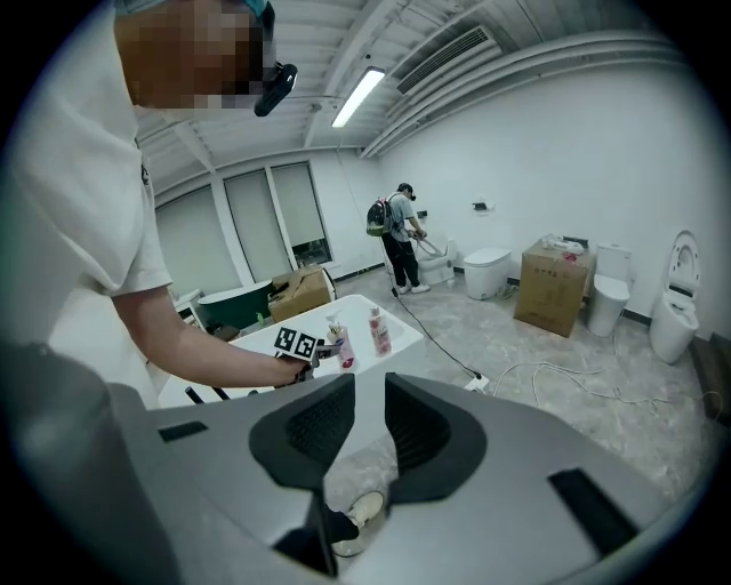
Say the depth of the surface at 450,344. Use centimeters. I'd say 137.2 cm.
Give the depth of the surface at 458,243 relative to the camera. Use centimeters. I'd say 255.5 cm.
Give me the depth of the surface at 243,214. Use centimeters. It's about 261.4 cm away.
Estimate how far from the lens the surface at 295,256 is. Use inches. It's about 129.4 in away.
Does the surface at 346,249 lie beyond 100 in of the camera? Yep
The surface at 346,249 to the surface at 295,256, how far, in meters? roughly 1.072 m
